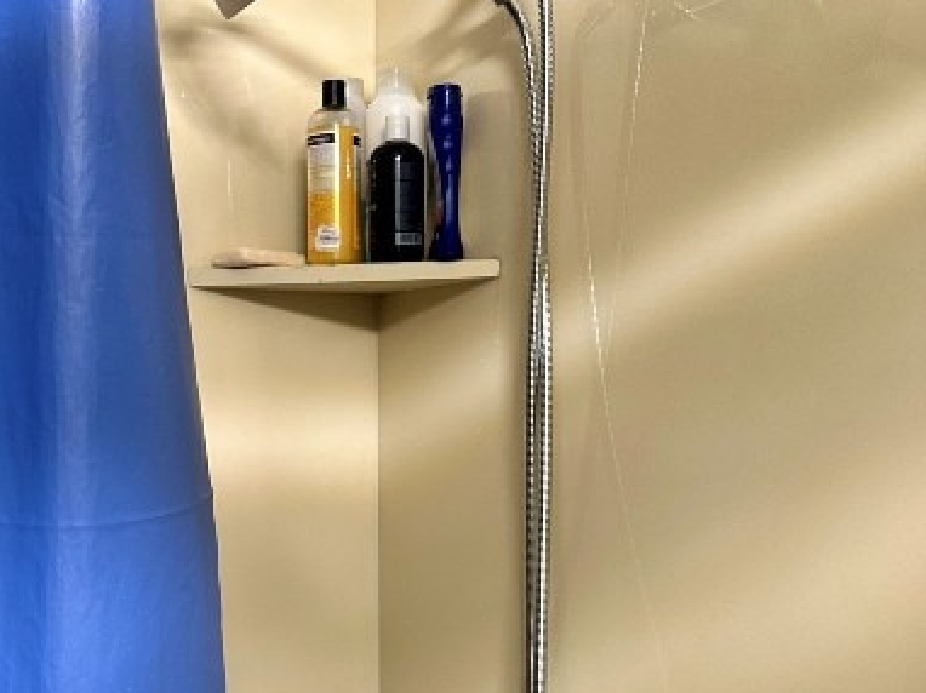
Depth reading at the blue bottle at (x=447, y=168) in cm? Approximately 193 cm
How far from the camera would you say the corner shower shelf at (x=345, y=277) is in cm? Approximately 191 cm
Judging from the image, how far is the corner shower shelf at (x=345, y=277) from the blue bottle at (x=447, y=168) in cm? Approximately 15 cm
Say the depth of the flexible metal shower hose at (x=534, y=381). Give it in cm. Approximately 182 cm
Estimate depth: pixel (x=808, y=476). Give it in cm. Approximately 160 cm
